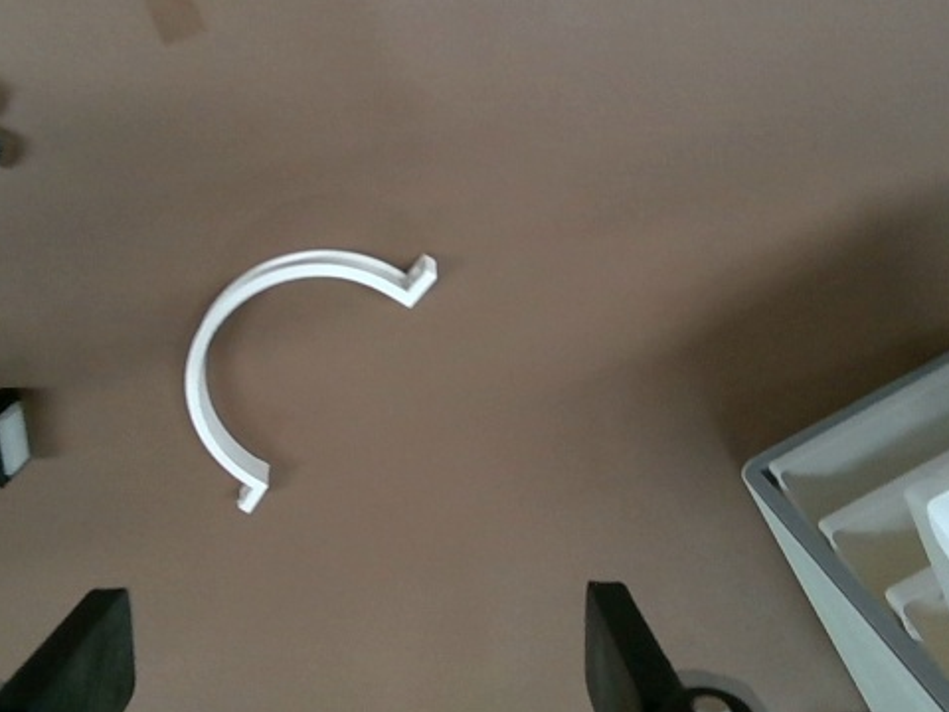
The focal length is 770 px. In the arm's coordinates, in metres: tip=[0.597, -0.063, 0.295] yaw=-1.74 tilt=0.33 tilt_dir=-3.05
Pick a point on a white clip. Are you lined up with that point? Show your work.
White clip: at (206, 372)
Where the gripper would land: (343, 214)
Error right in the image ≈ -0.089 m
Error up in the image ≈ -0.093 m
Image right, in the arm's axes = (cos(yaw), sin(yaw)) = (cos(-1.74), sin(-1.74)) = (-0.168, -0.986)
Image up, in the arm's axes = (-sin(yaw), cos(yaw)) = (0.986, -0.168)
Move = error right * image right + error up * image up = -0.089 * (-0.168, -0.986) + (-0.093) * (0.986, -0.168) = (-0.077, 0.103) m
Goal = tip + move = (0.597, -0.063) + (-0.077, 0.103) = (0.520, 0.040) m
Length of the move = sqrt((-0.077)^2 + 0.103^2) = 0.129 m
Lined up (within 0.02 m)? 0.129 >= 0.02, so no
